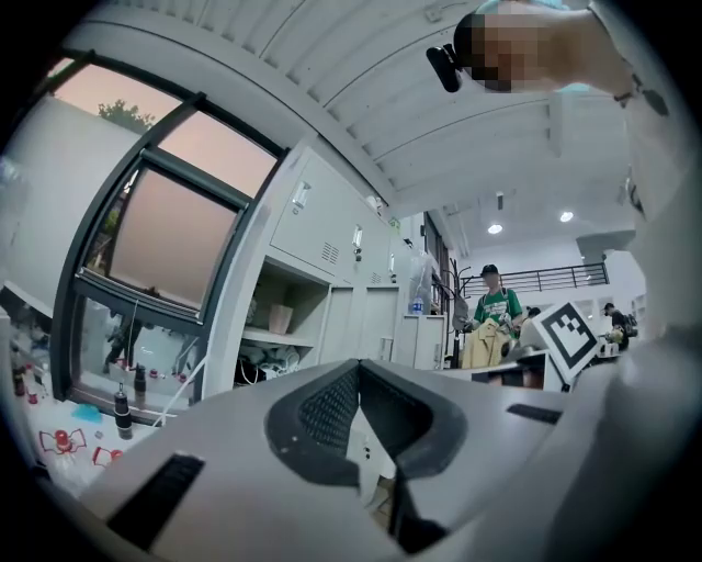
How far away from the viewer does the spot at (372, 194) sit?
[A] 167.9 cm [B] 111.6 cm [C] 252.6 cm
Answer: A
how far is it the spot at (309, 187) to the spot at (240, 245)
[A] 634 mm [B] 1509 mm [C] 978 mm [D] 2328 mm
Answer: A
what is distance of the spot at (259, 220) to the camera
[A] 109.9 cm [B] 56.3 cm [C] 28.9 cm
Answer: B
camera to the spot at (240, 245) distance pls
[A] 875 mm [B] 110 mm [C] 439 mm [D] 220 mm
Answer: A
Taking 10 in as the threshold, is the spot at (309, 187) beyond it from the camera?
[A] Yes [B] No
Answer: A
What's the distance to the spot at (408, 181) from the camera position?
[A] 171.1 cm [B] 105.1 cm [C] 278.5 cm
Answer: A
